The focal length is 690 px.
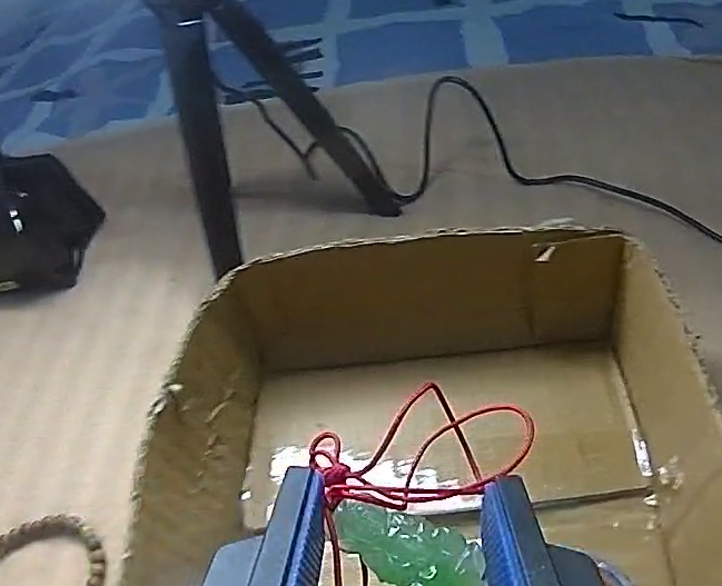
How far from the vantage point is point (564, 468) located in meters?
0.24

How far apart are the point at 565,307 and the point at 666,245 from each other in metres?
0.10

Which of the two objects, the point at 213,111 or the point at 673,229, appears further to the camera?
the point at 673,229

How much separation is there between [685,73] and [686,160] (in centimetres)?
11.8

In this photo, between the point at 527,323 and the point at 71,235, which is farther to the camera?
the point at 71,235

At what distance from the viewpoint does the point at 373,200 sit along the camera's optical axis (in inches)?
15.12

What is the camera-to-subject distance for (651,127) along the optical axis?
1.318 feet

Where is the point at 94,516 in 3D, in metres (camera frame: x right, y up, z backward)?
(-0.117, -0.096, -0.272)

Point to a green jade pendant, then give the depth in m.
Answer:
[417, 556], 0.116 m

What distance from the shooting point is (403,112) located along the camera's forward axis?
18.11 inches

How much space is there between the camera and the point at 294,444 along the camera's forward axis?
273 millimetres

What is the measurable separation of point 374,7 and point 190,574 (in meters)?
0.59

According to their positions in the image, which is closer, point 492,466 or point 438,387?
point 492,466

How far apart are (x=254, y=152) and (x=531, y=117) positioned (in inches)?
7.37

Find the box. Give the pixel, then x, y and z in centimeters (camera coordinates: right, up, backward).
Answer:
[668, 317], at (10.4, -0.8, -21.7)

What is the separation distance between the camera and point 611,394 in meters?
0.26

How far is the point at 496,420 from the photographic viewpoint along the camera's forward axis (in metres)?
0.26

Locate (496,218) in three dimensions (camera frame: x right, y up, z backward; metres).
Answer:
(0.073, 0.040, -0.363)

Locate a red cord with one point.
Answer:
(445, 439)

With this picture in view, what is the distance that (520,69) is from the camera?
48.0 centimetres
